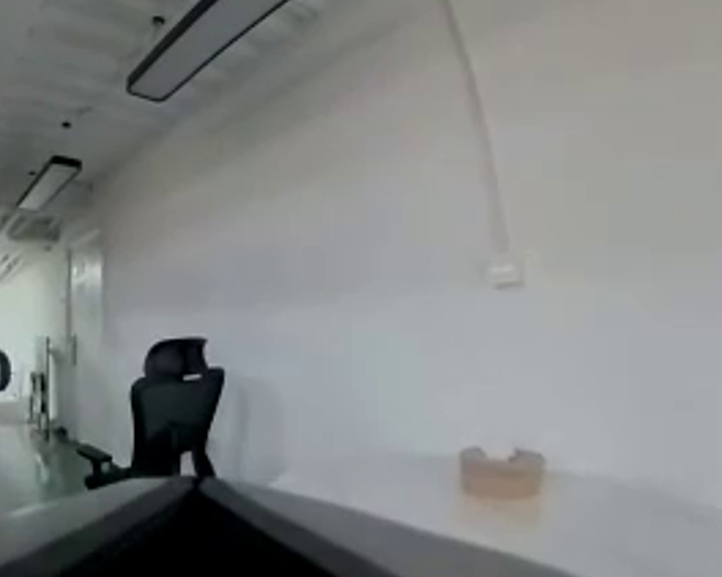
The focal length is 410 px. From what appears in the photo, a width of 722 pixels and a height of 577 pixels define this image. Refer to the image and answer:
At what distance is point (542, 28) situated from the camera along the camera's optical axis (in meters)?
1.313

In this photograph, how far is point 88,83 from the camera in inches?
72.56

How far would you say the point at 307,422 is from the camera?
1.678 metres

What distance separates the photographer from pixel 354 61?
172.2cm

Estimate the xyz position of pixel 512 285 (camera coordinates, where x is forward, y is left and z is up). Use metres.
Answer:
(1.348, -0.471, 0.007)

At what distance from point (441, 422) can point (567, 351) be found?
446 mm

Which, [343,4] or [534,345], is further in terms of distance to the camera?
[343,4]

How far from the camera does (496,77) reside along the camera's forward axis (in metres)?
1.400

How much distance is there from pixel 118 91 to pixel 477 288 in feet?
7.230

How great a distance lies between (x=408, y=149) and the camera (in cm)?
157.3

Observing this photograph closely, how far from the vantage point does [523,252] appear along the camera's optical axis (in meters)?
1.339

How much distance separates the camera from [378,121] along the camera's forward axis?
5.396 ft

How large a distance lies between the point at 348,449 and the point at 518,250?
0.916 metres

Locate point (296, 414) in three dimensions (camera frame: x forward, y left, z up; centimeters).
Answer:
(171.1, 24.9, -53.2)

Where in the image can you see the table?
[633, 542]

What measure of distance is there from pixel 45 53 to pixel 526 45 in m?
2.134

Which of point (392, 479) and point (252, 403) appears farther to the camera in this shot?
point (252, 403)
